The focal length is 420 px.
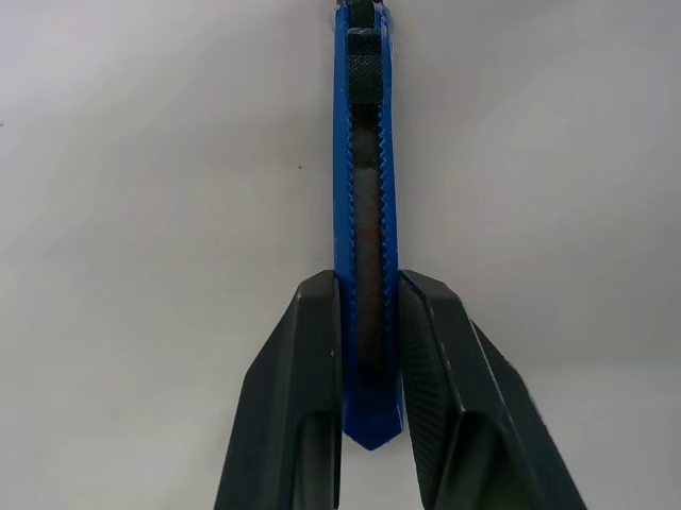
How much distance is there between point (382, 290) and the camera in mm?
92

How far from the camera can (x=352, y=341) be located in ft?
0.297

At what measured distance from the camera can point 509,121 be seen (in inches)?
4.22

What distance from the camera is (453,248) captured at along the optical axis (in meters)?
0.105

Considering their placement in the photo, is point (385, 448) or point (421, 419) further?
point (385, 448)

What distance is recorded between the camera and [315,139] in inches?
4.28

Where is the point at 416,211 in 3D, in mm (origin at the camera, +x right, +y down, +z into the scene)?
(20, -11, 106)

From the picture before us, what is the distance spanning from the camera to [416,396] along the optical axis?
0.074 m

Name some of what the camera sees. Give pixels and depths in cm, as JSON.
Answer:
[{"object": "blue cutter", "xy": [364, 213], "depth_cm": 9.5}]

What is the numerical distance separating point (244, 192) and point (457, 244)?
5.6 centimetres

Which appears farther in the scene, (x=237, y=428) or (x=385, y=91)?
(x=385, y=91)

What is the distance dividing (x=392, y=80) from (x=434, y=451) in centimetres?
8.9

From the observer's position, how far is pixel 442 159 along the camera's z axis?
0.107 metres

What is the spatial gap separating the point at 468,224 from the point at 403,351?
0.040 meters

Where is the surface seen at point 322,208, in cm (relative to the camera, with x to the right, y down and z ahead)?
(-0.4, -1.2, 10.7)

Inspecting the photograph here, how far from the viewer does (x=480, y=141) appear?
0.351 feet
